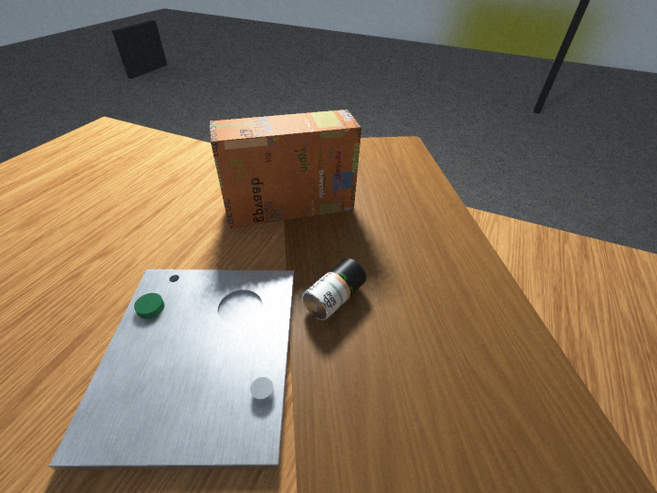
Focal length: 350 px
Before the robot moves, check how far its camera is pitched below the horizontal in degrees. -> 43
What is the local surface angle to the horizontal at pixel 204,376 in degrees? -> 0
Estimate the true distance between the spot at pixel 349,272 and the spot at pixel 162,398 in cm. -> 19
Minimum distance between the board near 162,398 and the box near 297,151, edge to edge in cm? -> 8
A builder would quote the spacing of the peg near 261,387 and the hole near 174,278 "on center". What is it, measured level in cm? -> 16
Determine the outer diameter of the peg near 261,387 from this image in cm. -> 2
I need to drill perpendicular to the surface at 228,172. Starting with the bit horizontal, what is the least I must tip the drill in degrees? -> 0
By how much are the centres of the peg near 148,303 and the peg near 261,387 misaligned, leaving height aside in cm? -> 14
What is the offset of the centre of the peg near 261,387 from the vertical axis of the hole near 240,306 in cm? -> 9
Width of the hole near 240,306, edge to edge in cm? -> 4
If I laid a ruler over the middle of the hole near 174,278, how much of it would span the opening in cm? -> 1
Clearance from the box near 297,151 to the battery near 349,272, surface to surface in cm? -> 11
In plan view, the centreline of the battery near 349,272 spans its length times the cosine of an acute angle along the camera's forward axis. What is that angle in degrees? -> 39
